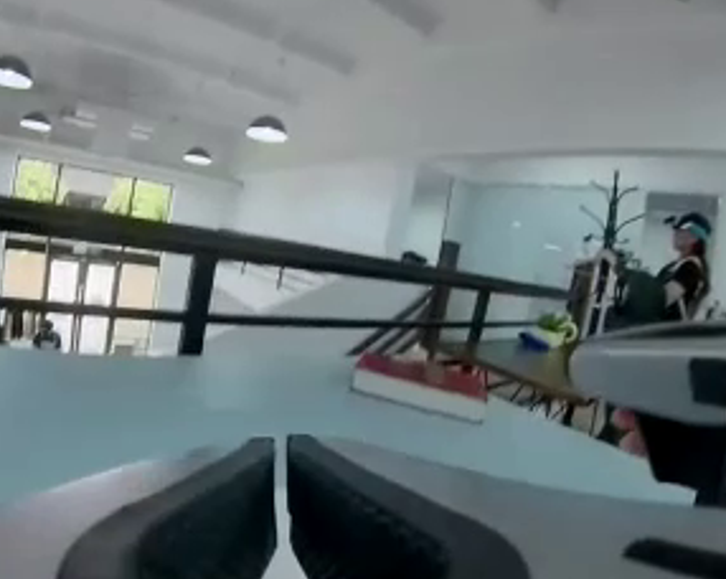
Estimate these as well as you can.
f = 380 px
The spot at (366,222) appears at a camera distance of 5221 mm.
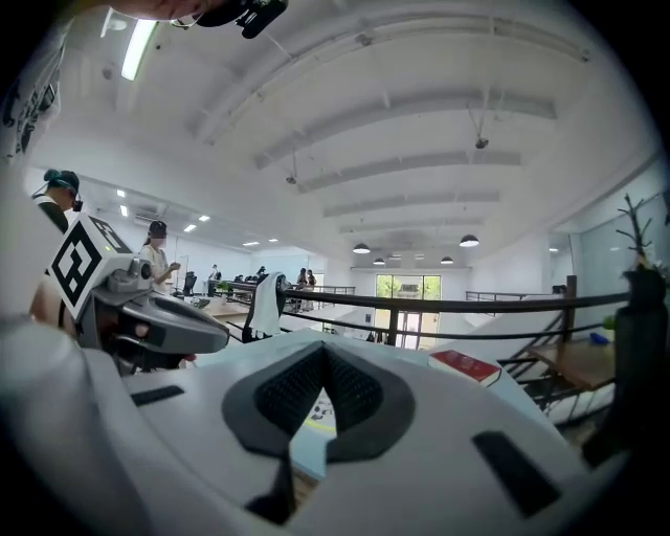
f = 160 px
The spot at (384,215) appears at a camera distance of 5293 mm.
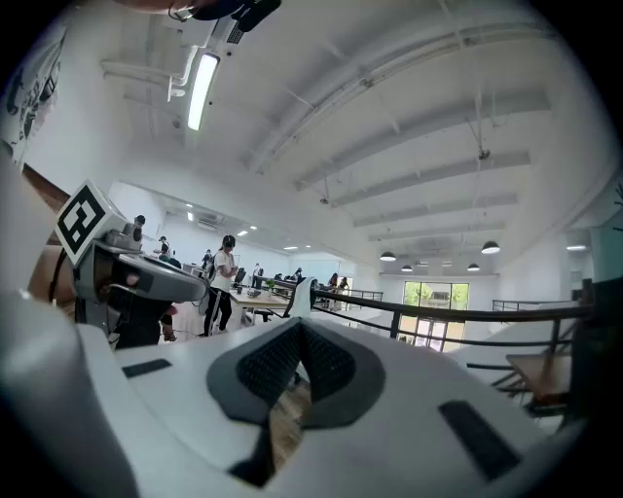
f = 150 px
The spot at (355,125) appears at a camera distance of 2133 mm.
